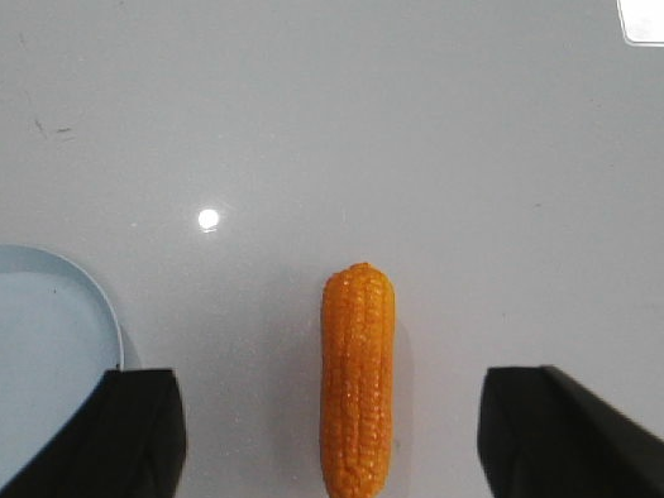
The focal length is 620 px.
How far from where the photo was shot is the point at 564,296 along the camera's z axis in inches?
15.70

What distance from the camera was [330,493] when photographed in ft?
1.065

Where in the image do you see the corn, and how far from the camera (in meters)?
[357, 386], 0.333 meters

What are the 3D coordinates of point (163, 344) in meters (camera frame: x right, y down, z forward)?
(-0.106, 0.060, 0.391)

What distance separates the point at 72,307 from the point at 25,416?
7.1cm

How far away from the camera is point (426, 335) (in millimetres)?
389

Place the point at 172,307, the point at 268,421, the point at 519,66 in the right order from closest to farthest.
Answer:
the point at 268,421 < the point at 172,307 < the point at 519,66

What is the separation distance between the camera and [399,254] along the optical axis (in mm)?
414

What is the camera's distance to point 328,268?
1.348ft

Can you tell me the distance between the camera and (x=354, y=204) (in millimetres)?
432

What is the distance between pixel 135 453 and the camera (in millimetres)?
87

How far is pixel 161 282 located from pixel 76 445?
1.084ft

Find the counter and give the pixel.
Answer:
[421,124]

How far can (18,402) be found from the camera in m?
0.376

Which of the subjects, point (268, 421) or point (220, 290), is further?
point (220, 290)

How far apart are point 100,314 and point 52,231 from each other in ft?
0.248

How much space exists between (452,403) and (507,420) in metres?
0.286

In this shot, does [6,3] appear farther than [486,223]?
Yes

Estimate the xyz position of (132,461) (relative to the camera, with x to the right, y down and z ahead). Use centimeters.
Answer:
(-2.7, 2.9, 8.5)
